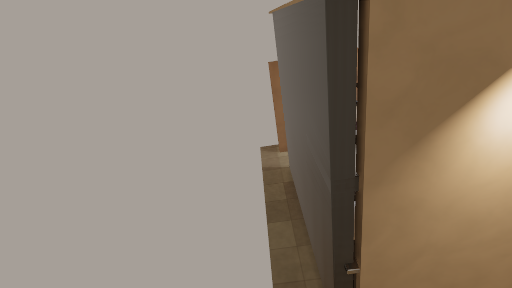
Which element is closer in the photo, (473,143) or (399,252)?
(473,143)

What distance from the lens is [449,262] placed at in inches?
62.12

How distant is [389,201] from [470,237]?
0.603 meters

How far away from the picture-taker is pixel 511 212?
1.416 meters

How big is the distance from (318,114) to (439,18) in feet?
2.132

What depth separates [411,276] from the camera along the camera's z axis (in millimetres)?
1625

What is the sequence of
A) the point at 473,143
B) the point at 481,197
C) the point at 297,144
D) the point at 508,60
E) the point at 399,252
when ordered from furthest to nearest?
1. the point at 297,144
2. the point at 399,252
3. the point at 481,197
4. the point at 473,143
5. the point at 508,60

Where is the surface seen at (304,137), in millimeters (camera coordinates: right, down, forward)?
(392, -53, 2070)

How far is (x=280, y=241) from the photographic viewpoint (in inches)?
111.49

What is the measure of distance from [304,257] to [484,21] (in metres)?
2.321

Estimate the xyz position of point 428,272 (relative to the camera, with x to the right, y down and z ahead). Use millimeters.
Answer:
(1086, 809, 1613)

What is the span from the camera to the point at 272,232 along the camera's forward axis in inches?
116.86

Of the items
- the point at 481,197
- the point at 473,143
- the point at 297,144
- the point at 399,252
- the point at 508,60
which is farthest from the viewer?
the point at 297,144

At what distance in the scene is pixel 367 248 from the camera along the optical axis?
150.8 cm

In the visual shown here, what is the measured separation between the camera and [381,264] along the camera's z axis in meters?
1.570

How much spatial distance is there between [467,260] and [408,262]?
1.201ft

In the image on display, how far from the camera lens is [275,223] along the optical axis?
3090mm

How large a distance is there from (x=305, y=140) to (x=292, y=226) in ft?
4.547

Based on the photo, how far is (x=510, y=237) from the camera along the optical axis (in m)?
1.499

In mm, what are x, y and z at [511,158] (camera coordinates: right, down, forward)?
(1261, 72, 1264)

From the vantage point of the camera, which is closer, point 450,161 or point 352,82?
point 352,82

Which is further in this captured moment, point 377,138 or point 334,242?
point 334,242

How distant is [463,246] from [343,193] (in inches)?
32.77
